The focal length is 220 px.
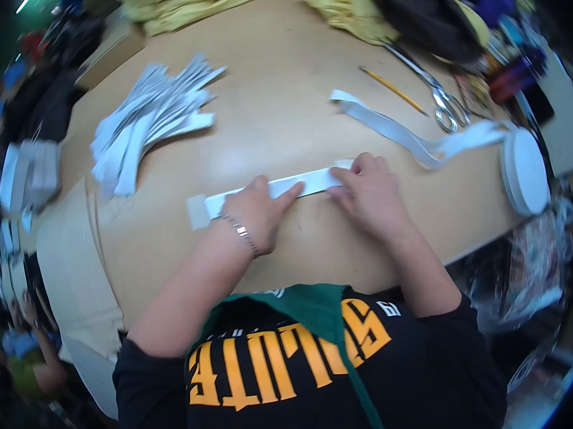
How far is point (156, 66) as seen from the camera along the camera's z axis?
31.8 centimetres

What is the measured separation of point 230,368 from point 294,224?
22.2cm

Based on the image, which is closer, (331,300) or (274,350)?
(274,350)

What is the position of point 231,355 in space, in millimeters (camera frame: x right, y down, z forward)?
(-51, 135, 175)

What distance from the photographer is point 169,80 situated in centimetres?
31.6

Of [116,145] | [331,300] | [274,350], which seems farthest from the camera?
[116,145]

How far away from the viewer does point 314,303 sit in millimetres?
238

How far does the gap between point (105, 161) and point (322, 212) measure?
41.9cm

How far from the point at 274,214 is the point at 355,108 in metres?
0.211

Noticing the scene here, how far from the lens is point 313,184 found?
319mm

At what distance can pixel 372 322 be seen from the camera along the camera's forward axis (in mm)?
182

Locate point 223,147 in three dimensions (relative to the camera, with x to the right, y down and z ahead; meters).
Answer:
(-0.101, -0.109, 0.337)

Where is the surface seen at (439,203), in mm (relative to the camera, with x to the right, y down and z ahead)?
(268, -20, 316)

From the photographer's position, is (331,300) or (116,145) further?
(116,145)

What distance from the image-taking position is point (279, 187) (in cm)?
30.0

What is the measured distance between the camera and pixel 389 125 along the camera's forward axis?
29.6 cm

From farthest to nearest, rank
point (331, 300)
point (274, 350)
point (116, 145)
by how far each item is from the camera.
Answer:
point (116, 145)
point (331, 300)
point (274, 350)

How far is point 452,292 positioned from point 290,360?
22.9 centimetres

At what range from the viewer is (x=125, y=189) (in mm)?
333

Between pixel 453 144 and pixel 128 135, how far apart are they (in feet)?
1.916

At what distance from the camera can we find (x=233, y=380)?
0.492 ft

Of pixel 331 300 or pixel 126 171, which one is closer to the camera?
pixel 331 300

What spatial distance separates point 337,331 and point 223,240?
5.53 inches
